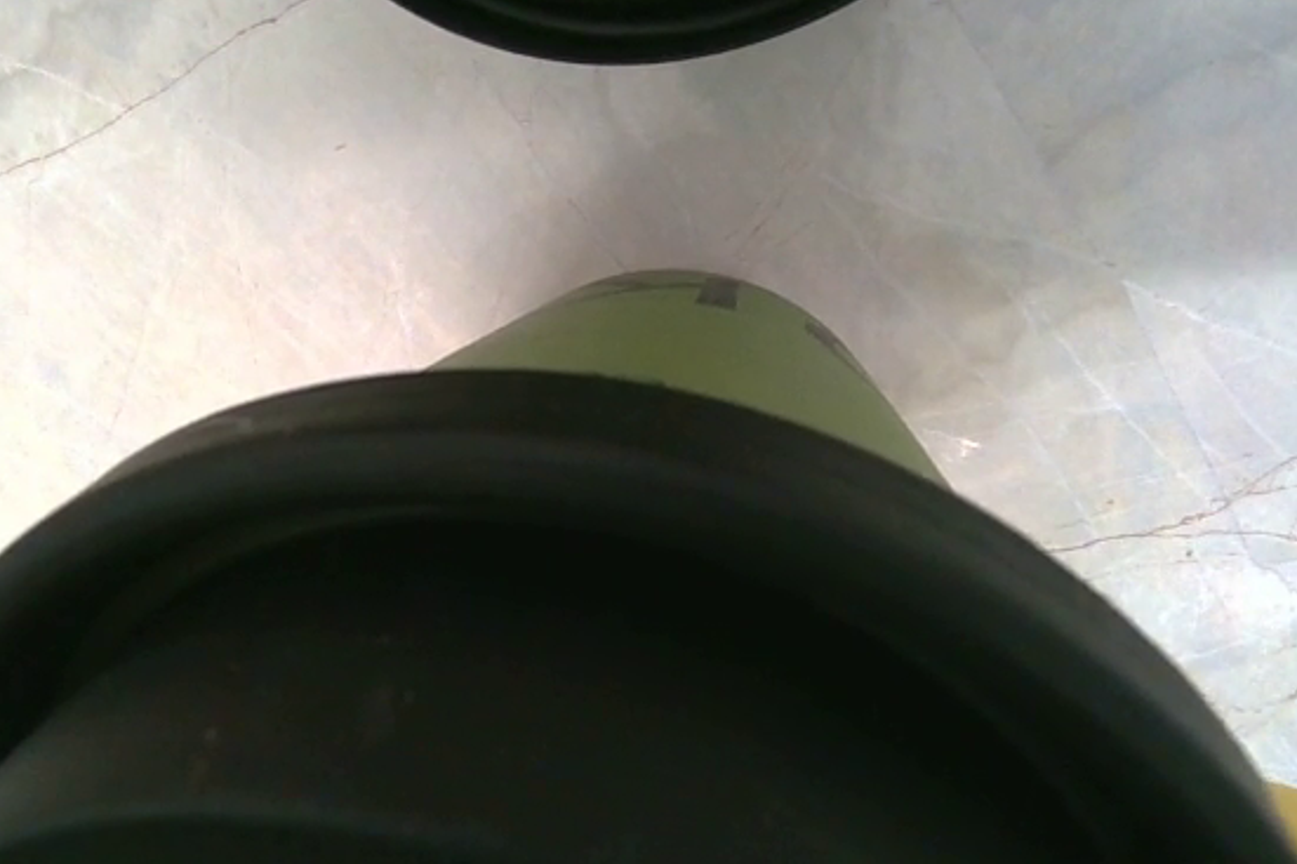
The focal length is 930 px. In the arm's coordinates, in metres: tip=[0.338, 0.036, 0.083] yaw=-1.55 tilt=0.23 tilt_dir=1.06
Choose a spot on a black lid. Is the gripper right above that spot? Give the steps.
Black lid: at (443, 686)
Spot straight below the gripper: (632, 505)
Offset right in the image: about 0.003 m
Offset up in the image: about 0.039 m, ignoring height (the point only appears below the landing spot because of the viewpoint)
Image right, in the arm's axes = (cos(yaw), sin(yaw)) = (cos(-1.55), sin(-1.55)) = (0.021, -1.000)
Image up, in the arm's axes = (-sin(yaw), cos(yaw)) = (1.000, 0.021)
Move = offset right * image right + offset up * image up = 0.003 * (0.021, -1.000) + 0.039 * (1.000, 0.021) = (0.039, -0.002) m
Target = tip + move = (0.338, 0.036) + (0.039, -0.002) = (0.377, 0.034) m
Length of the move = sqrt(0.039^2 + (-0.002)^2) = 0.039 m
Lined up (within 0.02 m)? 0.039 >= 0.02, so no
